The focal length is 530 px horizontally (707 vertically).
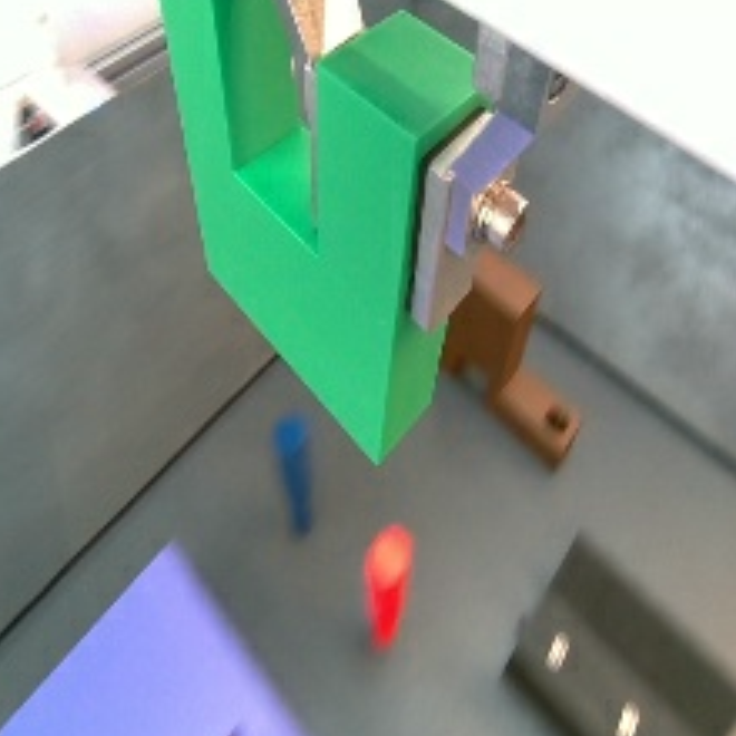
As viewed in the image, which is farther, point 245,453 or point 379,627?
point 245,453

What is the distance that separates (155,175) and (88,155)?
5.0 centimetres

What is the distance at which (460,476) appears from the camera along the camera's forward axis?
17.24 inches

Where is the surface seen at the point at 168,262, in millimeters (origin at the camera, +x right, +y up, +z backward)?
(-165, 66, -428)

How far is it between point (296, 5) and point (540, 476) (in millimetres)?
377

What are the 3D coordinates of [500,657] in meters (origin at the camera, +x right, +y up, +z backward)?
(0.093, -0.152, -0.371)

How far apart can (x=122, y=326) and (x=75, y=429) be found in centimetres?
6.8

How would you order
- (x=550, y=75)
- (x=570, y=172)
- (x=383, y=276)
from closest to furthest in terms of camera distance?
(x=550, y=75) → (x=383, y=276) → (x=570, y=172)

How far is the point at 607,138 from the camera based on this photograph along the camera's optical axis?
0.481 metres

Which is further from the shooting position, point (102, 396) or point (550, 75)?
point (102, 396)

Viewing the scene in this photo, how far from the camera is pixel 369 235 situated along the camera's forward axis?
0.138m

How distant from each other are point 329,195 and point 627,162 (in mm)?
426

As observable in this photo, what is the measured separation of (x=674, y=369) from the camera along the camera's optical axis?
0.459 m

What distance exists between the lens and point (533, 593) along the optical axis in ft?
1.287

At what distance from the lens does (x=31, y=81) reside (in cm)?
48.2

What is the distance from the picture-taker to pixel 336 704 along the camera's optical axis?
0.355 metres

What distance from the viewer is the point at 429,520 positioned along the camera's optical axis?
0.419 metres

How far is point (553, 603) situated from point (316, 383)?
0.269m

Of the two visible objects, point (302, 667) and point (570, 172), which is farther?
point (570, 172)

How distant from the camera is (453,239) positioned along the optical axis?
122mm

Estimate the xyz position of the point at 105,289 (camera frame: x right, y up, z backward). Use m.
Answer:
(-0.205, 0.046, -0.400)

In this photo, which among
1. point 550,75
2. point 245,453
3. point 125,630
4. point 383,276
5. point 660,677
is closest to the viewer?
point 550,75

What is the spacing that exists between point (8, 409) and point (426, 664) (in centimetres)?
32.5
